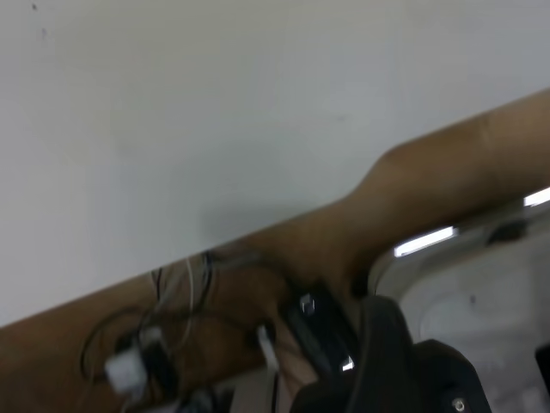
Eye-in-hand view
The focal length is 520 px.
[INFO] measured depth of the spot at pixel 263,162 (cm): 44.9
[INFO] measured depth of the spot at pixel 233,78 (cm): 44.5
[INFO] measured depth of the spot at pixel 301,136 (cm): 44.6
